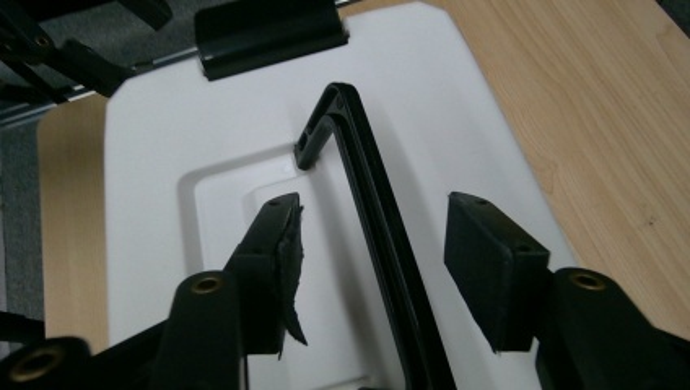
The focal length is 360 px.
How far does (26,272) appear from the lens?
98.5 cm

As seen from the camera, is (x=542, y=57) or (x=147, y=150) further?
(x=542, y=57)

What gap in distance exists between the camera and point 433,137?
0.493ft

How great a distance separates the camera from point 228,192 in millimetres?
154

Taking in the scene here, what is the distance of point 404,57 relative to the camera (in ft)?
0.543

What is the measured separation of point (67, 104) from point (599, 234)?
49.8 cm

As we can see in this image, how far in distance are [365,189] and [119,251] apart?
10.8cm

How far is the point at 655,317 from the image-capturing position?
0.246 metres

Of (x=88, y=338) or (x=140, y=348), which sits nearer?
(x=140, y=348)

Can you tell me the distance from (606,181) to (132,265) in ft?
1.080

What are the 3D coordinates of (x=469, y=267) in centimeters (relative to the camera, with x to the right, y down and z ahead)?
(3.0, 1.7, 8.4)

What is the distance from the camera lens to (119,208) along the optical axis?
15.0cm

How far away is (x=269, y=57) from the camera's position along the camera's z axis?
16.7 centimetres

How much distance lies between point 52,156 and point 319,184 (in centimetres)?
32.8

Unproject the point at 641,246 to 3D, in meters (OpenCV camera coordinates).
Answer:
(0.223, 0.039, 0.263)

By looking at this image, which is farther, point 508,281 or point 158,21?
point 158,21

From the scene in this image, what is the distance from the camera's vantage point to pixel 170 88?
0.170 m
